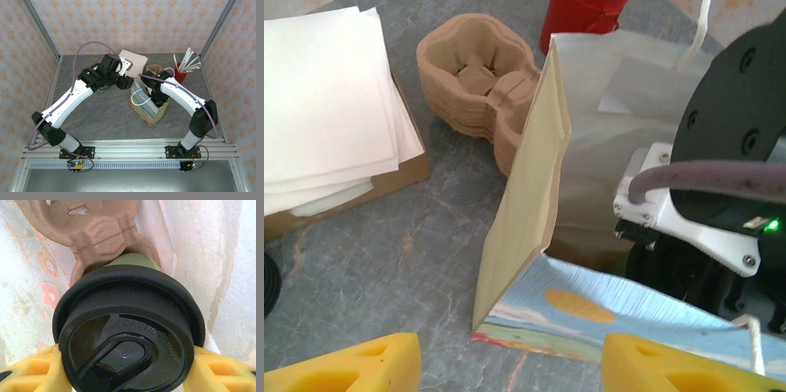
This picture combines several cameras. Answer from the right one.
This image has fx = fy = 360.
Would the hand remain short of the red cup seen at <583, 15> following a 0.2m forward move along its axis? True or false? True.
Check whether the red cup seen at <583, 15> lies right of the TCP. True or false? True.
